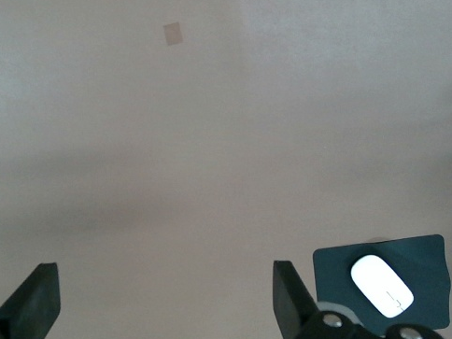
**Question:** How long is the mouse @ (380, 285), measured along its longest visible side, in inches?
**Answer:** around 4.2 inches

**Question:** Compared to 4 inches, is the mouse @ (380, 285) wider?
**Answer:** no

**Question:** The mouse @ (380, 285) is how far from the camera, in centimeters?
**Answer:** around 55.2 centimeters

